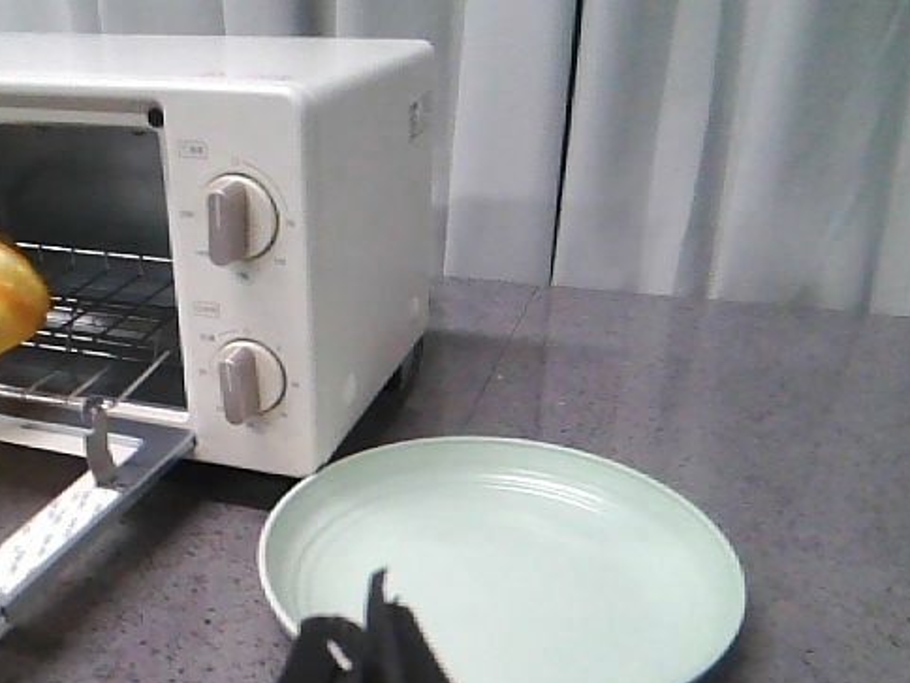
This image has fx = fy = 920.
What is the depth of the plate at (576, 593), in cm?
39.8
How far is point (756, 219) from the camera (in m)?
0.70
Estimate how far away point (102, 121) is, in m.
0.39
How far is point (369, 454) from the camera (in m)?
0.46
